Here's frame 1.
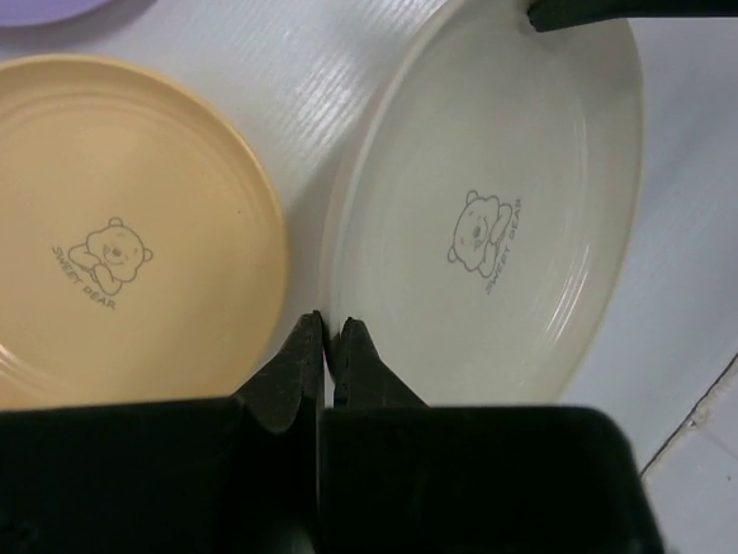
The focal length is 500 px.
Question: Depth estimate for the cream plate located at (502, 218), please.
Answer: The scene depth at the cream plate located at (502, 218) is 21.4 cm.

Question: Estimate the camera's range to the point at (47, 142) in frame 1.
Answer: The distance from the camera to the point at (47, 142) in frame 1 is 25.5 cm.

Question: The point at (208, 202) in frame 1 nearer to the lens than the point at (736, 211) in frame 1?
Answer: Yes

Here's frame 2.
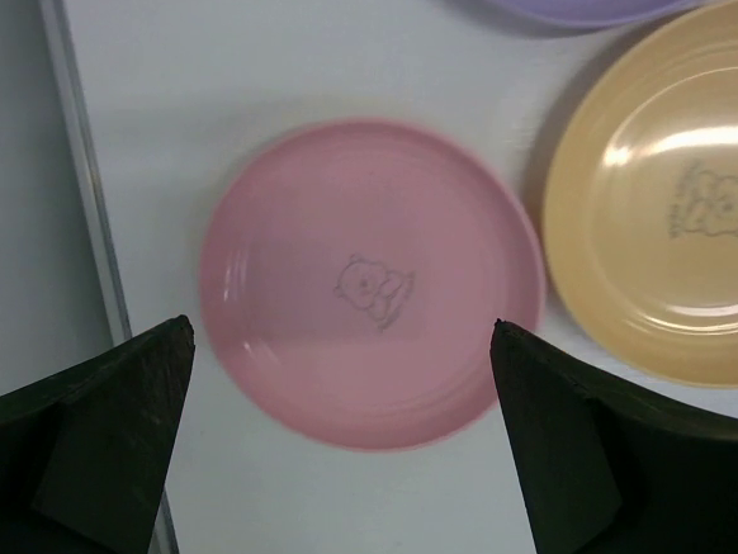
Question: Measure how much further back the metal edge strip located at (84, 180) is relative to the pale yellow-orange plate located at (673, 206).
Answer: The difference in camera distance, the metal edge strip located at (84, 180) minus the pale yellow-orange plate located at (673, 206), is 5.3 cm.

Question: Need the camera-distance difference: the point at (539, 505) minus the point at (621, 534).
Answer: The range offset of the point at (539, 505) beyond the point at (621, 534) is 3.3 cm.

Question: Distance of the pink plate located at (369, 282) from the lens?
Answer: In this image, the depth of the pink plate located at (369, 282) is roughly 30.3 cm.

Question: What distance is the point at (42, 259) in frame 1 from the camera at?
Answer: Along the camera's viewing axis, the point at (42, 259) in frame 1 is 26.6 cm out.

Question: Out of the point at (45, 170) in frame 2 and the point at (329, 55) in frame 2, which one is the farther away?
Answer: Measured from the camera, the farther of the point at (45, 170) in frame 2 and the point at (329, 55) in frame 2 is the point at (45, 170) in frame 2.

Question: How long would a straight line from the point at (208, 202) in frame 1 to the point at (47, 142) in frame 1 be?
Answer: The distance separating the point at (208, 202) in frame 1 and the point at (47, 142) in frame 1 is roughly 8.6 cm.

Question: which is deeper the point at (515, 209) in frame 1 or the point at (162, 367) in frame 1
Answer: Seen from the camera, of the point at (515, 209) in frame 1 and the point at (162, 367) in frame 1 the further one is the point at (162, 367) in frame 1.

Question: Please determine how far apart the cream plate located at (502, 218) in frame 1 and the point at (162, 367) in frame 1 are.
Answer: The point at (162, 367) in frame 1 lies at a distance from the cream plate located at (502, 218) in frame 1 of about 20.5 cm.

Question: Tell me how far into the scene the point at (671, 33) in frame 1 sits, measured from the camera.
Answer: The image puts the point at (671, 33) in frame 1 at a depth of 29.6 cm.

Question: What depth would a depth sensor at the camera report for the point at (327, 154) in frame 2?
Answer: The point at (327, 154) in frame 2 sits 27.7 cm from the camera.

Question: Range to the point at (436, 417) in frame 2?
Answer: From where the picture was taken, the point at (436, 417) in frame 2 is about 31.0 cm away.

